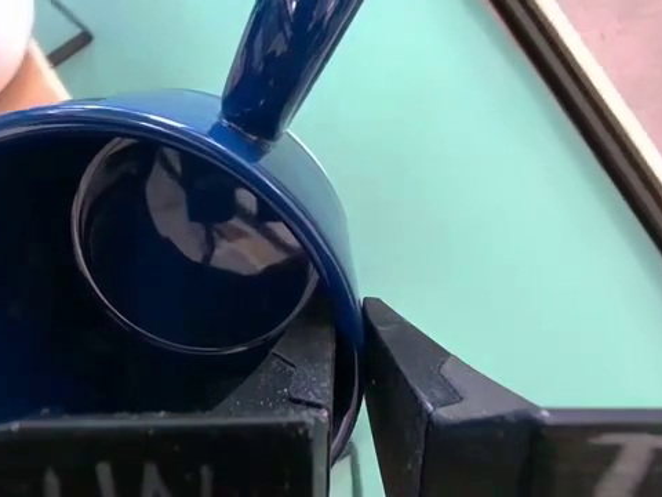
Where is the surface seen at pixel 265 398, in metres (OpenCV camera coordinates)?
(-0.009, 0.020, 0.061)

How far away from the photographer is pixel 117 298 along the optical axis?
145 mm

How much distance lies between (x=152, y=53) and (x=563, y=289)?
394 mm

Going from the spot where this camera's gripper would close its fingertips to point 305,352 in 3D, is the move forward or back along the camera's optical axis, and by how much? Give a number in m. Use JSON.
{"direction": "back", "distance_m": 0.034}

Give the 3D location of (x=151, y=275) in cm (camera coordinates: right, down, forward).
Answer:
(-5.8, 0.9, 14.3)

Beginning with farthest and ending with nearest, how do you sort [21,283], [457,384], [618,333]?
[618,333], [21,283], [457,384]

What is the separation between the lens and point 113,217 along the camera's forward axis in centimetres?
13.6

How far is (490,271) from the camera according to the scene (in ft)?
1.210

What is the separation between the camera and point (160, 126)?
73 mm

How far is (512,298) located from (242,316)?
285 millimetres

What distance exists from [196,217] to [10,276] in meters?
0.054

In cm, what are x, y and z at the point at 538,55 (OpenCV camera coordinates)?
(17.0, -15.8, 37.1)

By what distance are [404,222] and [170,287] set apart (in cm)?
25.4

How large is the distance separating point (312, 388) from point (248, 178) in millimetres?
36

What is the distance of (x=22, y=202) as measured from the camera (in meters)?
0.118

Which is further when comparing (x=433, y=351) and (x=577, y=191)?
(x=577, y=191)

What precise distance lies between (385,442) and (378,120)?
0.323m

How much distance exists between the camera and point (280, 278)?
139 mm

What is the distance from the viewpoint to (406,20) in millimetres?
373

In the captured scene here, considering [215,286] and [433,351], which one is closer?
[433,351]

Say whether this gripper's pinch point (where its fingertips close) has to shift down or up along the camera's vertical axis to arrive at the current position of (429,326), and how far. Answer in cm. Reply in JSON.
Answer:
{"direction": "down", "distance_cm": 4.5}

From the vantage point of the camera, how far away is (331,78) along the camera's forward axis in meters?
0.371

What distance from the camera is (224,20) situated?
37.3cm

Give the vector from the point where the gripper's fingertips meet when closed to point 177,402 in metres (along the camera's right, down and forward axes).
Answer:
(-0.053, 0.028, 0.024)

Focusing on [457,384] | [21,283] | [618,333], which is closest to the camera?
[457,384]

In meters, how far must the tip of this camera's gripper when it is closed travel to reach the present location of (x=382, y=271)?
0.261

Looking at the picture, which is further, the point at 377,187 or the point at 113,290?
the point at 377,187
